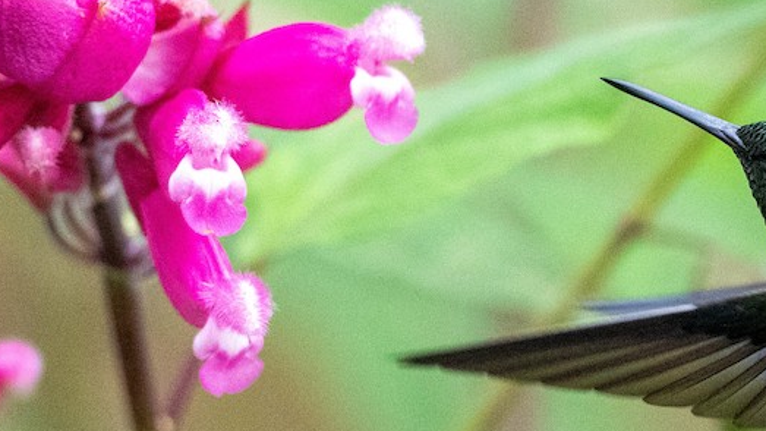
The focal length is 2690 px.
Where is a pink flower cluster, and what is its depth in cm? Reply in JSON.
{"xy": [44, 69], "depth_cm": 21.9}
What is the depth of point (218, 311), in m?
0.224
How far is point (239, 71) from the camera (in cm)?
23.2
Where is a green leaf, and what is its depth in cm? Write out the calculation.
Pixel: (462, 138)
Edge pixels: (240, 239), (762, 6)
Size in pixels = sqrt((762 - 240)**2 + (239 - 6)**2) = 572 px
Real size ~ 5.8 cm
Distance = focal length * real size / size in pixels = 2690 * 5.8 / 572 = 27.3 cm
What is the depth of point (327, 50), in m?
0.231
